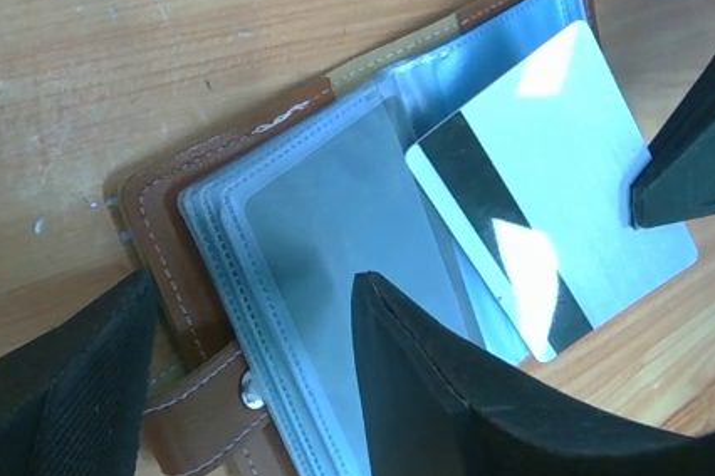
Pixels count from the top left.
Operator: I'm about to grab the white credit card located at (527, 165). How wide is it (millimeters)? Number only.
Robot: 56
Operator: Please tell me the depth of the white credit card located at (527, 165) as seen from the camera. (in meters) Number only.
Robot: 0.183
